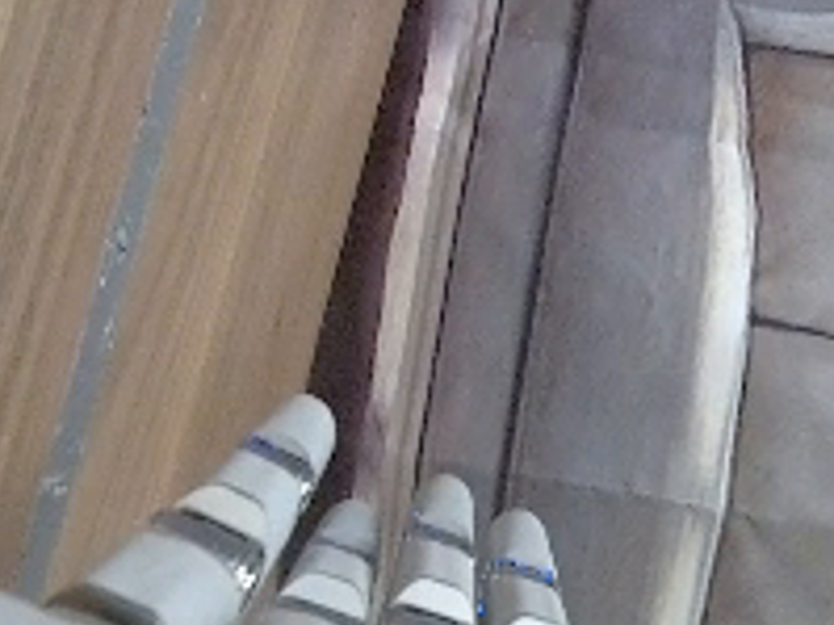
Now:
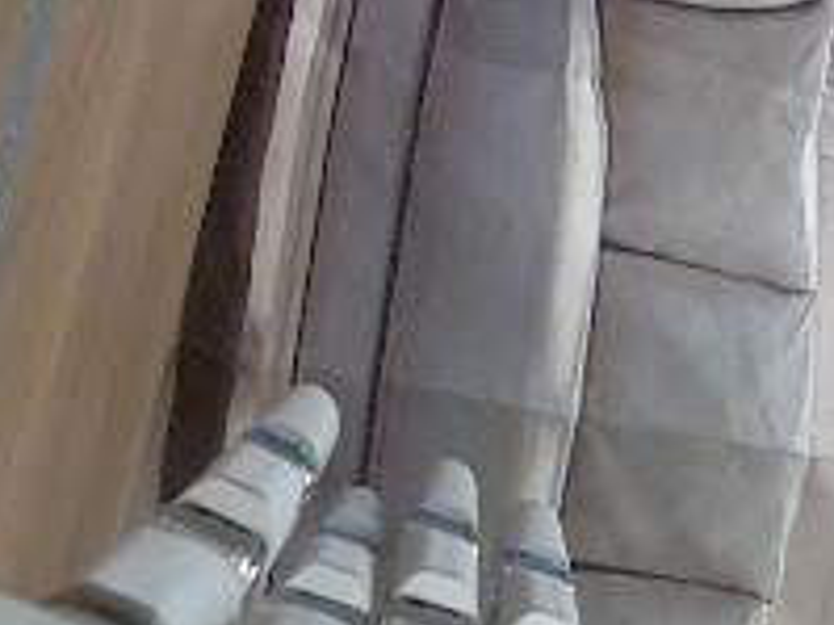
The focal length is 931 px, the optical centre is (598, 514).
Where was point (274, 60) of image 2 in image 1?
[401, 140]
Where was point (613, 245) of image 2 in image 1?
[763, 320]
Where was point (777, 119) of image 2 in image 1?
out of view
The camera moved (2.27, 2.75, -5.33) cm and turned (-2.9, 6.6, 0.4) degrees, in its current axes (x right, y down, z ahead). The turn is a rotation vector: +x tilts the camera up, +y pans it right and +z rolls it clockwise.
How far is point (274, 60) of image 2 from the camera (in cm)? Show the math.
Match in image 1: (401, 140)
Lens distortion: small, but non-square pixels can throw off triangulation
Depth ~ 55.6 cm
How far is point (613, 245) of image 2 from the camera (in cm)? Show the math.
Match in image 1: (763, 320)
Lens distortion: small, but non-square pixels can throw off triangulation
Depth ~ 58.3 cm
